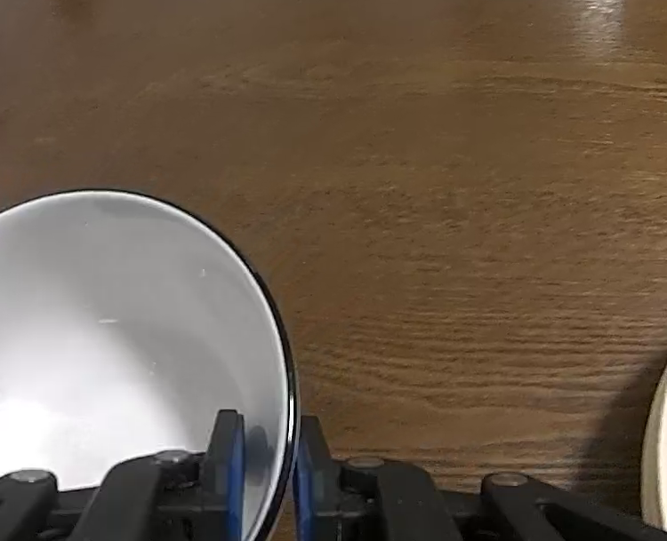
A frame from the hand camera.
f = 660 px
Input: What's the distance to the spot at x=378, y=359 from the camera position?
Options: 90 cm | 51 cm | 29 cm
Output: 29 cm
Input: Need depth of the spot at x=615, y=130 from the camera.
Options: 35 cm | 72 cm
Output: 35 cm
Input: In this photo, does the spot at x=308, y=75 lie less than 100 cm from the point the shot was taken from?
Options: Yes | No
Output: Yes
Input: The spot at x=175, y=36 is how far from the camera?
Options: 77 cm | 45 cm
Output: 45 cm
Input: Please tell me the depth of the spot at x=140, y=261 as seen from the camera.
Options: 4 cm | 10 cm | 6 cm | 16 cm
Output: 16 cm
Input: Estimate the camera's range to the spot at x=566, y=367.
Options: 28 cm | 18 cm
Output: 28 cm
